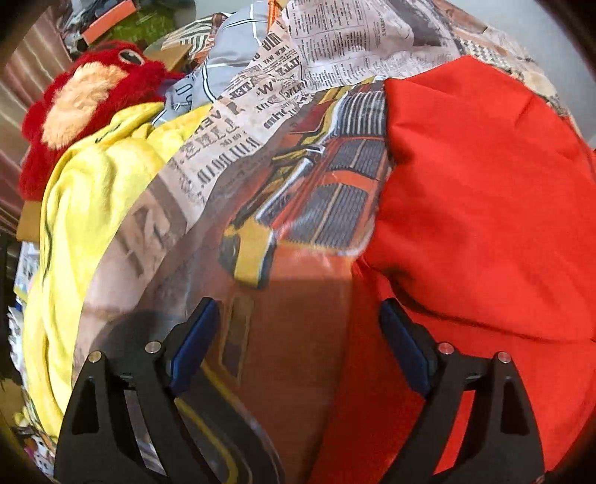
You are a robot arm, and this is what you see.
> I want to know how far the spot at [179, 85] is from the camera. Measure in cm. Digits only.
24.9
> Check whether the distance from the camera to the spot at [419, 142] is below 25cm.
yes
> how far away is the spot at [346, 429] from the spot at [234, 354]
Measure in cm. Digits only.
7.0
